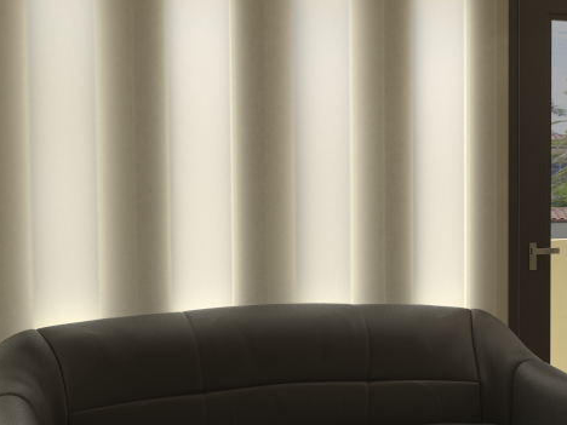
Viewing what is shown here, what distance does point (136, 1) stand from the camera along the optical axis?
445cm

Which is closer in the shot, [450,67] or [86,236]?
[86,236]

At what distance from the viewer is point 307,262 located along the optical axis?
184 inches

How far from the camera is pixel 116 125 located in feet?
14.5

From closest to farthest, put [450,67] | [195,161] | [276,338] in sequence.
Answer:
1. [276,338]
2. [195,161]
3. [450,67]

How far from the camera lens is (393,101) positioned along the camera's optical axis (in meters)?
4.79

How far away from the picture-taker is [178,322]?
4197 millimetres

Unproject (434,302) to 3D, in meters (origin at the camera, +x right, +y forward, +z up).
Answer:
(0.69, 4.86, -0.41)

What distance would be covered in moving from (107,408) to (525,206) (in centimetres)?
221

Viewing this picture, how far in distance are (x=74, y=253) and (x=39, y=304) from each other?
0.80ft

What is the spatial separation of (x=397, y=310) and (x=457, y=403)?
1.51 feet

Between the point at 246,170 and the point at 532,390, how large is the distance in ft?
4.93

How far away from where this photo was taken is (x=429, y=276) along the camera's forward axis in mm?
4848

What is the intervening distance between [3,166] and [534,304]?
2.49m

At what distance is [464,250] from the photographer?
16.1 feet

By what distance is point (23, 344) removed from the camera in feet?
13.3

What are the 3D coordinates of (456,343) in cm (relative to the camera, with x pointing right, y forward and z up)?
(73, 447, -55)

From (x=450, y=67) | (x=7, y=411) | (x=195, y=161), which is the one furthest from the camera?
(x=450, y=67)

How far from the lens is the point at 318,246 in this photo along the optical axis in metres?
4.69

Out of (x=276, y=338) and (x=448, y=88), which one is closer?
(x=276, y=338)

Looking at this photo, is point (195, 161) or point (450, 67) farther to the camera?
point (450, 67)

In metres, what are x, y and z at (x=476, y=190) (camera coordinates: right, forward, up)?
(0.89, 4.92, 0.10)

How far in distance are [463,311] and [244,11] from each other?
159 centimetres
